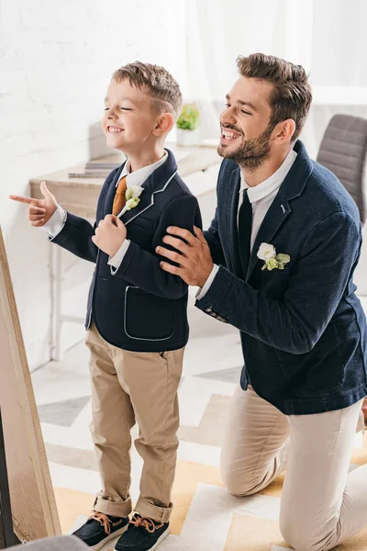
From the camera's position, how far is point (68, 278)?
305cm

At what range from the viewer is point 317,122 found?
12.4ft

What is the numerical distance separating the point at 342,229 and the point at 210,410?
1177 millimetres

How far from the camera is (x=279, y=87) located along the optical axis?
1570 mm

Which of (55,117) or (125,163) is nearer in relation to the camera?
(125,163)

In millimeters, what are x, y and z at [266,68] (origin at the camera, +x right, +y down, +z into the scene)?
(184, -458, 1565)

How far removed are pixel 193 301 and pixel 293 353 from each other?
88.1 inches

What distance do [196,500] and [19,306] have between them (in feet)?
3.57

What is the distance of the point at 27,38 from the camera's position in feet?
8.25

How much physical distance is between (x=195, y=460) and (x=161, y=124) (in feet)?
3.66

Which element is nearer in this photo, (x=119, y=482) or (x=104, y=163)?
(x=119, y=482)

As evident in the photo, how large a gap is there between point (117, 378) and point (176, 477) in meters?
0.54

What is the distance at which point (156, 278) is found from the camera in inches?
61.3

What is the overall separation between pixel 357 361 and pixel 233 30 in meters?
2.58

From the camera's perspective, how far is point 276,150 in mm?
1635

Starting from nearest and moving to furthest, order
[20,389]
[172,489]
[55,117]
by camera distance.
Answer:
[20,389]
[172,489]
[55,117]

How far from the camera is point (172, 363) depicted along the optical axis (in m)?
1.69

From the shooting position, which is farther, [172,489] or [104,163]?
[104,163]

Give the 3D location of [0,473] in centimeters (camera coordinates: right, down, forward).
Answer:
(-33, 35, 126)

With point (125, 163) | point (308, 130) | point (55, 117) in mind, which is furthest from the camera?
point (308, 130)

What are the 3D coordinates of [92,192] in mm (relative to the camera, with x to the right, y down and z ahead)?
(-339, -309, 2627)

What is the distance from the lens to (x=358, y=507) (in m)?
1.82

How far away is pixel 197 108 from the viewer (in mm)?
3871
